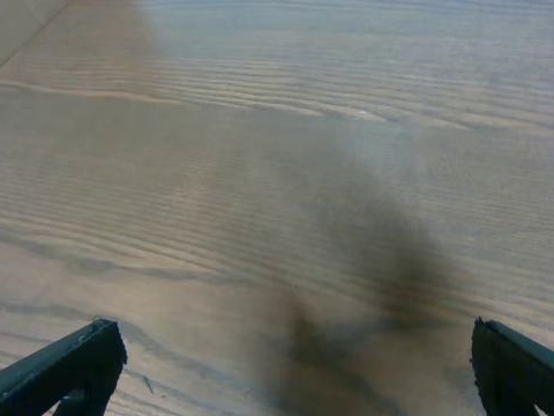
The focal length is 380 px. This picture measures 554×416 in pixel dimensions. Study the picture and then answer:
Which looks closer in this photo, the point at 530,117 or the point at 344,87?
the point at 530,117

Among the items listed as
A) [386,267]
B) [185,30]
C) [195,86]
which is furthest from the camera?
[185,30]

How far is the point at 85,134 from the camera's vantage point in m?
0.406

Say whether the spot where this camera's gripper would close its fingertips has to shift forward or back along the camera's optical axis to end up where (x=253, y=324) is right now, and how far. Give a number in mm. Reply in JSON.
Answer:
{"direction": "forward", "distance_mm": 167}

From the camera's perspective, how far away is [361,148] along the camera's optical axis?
335 millimetres

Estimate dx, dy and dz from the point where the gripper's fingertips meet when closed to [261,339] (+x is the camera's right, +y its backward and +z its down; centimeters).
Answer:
(-1.3, -16.1, 5.5)

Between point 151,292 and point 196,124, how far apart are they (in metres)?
0.180

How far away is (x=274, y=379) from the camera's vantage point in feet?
0.788

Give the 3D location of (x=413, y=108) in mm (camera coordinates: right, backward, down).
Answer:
(131, -353, -96)

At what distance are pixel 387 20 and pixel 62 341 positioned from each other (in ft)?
1.549

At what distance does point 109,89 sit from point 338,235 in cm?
33.1

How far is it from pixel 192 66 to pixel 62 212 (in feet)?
0.715

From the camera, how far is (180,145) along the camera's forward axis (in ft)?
1.227

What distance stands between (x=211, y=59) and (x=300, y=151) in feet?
0.624

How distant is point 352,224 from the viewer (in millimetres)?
293

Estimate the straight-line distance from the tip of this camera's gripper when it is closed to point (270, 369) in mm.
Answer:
165

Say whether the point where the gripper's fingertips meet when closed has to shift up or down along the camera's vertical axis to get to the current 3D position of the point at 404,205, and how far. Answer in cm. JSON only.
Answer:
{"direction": "up", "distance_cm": 3.6}

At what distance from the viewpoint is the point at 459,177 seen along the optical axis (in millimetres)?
302

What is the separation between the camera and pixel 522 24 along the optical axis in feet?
1.302

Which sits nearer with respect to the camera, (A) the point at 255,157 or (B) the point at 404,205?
(B) the point at 404,205

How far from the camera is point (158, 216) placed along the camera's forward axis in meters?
0.328

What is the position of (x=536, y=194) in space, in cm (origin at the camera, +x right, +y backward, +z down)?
(20.2, -28.2, -1.0)

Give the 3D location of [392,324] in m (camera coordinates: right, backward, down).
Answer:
(0.077, -0.247, 0.077)

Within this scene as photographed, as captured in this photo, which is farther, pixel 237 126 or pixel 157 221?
pixel 237 126

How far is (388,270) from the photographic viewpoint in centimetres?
26.8

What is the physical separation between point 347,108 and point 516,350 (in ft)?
1.048

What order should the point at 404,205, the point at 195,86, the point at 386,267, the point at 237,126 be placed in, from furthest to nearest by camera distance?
the point at 195,86 → the point at 237,126 → the point at 404,205 → the point at 386,267
